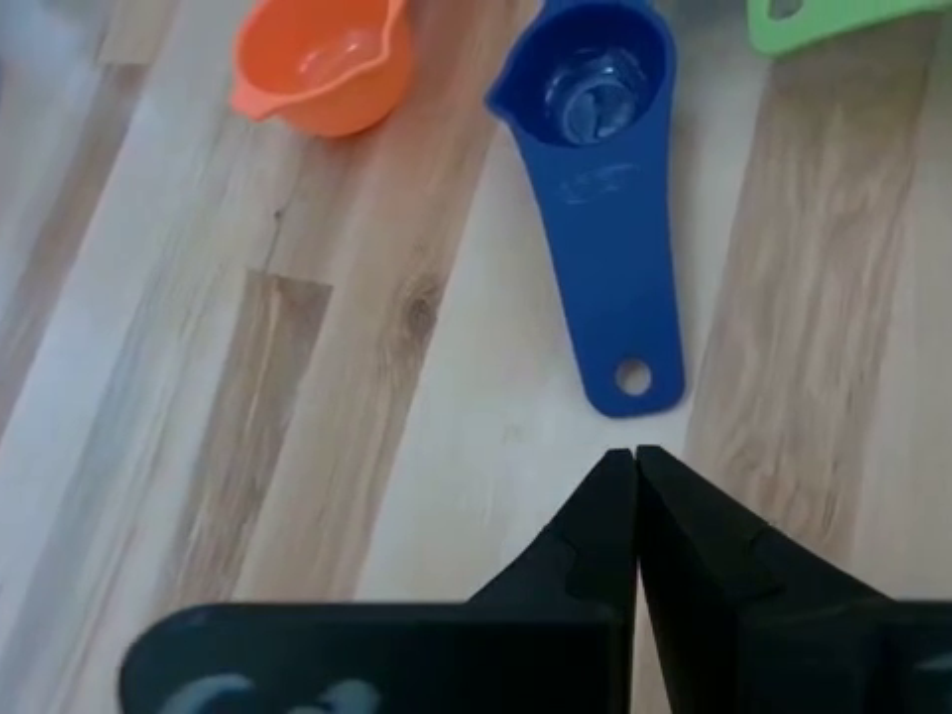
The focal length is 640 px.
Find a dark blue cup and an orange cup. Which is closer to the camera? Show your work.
Dark blue cup: pixel (580, 92), depth ≈ 20.6 cm
Orange cup: pixel (324, 58), depth ≈ 23.5 cm
Compare the depths: 20.6 < 23.5
Closer: dark blue cup
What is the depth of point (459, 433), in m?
0.200
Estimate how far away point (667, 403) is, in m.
0.180
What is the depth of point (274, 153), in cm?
25.0
